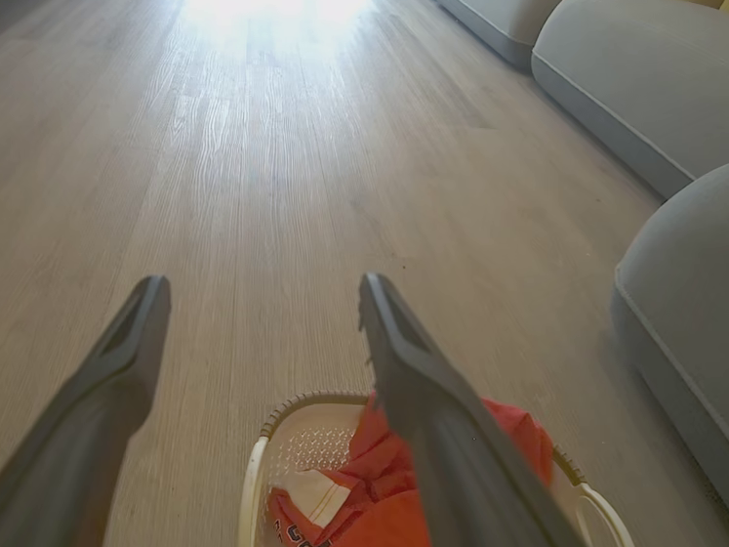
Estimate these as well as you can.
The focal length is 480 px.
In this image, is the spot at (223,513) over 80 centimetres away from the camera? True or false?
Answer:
False.
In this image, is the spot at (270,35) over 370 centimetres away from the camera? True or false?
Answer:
False.
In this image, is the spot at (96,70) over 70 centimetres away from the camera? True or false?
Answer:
True.
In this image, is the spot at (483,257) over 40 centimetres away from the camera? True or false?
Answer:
True.
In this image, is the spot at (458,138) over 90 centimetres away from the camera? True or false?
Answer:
True.
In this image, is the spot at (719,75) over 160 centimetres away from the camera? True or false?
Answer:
False.
